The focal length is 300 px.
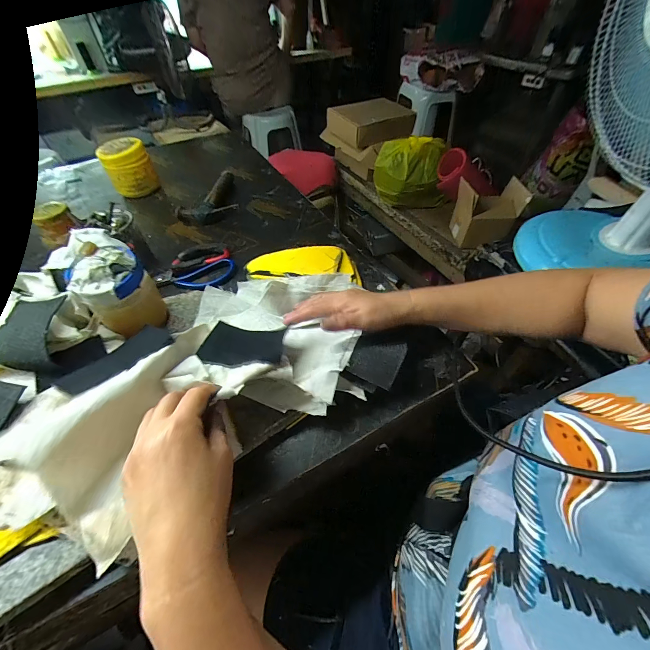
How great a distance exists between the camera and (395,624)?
332mm

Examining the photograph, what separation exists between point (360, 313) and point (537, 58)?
1.980m

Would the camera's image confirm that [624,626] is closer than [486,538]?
Yes

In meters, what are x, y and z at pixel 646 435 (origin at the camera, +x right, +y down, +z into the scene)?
(0.195, 0.067, 0.185)

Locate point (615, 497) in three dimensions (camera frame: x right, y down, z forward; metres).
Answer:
(0.165, 0.098, 0.174)

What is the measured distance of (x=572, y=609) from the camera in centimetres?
15.3

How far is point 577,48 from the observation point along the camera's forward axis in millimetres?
1364

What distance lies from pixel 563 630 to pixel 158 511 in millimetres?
224

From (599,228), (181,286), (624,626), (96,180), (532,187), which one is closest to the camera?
(624,626)

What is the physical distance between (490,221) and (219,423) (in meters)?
0.911

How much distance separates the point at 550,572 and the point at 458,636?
0.069m

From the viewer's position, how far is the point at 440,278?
1.229 m

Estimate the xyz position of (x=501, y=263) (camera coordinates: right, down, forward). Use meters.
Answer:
(0.370, -0.129, 0.638)

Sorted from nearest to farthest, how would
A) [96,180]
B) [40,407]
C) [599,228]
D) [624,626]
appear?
[624,626] → [40,407] → [599,228] → [96,180]

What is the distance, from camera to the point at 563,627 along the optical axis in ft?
0.487

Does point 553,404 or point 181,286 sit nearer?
point 553,404

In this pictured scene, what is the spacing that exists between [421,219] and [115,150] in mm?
883

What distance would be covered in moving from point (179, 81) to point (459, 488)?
2011 mm

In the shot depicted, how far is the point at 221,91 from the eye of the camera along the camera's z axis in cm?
180.5

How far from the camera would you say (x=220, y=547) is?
0.190 meters

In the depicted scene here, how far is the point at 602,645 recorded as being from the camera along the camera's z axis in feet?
0.435

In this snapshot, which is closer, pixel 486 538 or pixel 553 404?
pixel 486 538

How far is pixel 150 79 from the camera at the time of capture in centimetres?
156.0
